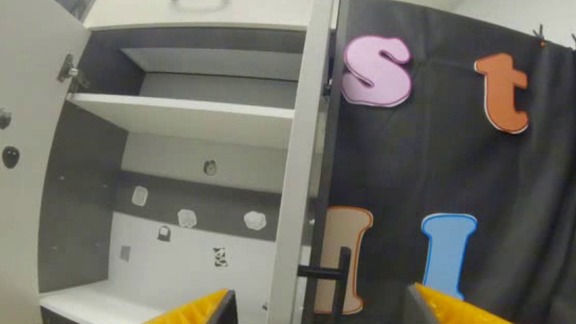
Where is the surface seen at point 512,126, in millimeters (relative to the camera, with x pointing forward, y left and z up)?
(746, -596, 104)

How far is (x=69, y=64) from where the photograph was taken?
506mm

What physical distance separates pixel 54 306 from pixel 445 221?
2.880 ft

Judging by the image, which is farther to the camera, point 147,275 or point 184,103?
point 147,275

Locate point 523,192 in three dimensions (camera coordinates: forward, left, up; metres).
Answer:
(0.723, -0.614, -0.096)

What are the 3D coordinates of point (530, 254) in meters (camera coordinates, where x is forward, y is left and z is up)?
(0.673, -0.619, -0.282)

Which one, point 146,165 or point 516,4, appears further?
point 516,4

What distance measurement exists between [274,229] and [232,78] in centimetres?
41.4

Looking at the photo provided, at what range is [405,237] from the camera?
75.3 cm

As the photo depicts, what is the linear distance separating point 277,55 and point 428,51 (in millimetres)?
459

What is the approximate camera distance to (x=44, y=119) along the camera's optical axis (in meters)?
0.476

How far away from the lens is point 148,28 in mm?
531

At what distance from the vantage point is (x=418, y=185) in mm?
765

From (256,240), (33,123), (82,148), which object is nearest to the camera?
(33,123)

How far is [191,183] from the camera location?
78.1 cm

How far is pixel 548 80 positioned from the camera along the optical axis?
0.743 metres

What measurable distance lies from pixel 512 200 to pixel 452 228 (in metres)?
0.194

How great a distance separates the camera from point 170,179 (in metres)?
0.787

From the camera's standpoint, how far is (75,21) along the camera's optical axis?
48.4 cm

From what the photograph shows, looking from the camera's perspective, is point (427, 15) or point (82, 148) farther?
point (427, 15)

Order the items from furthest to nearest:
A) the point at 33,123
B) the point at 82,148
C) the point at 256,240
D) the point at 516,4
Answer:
1. the point at 516,4
2. the point at 256,240
3. the point at 82,148
4. the point at 33,123

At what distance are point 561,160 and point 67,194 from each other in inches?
47.34

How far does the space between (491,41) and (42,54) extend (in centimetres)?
110.3
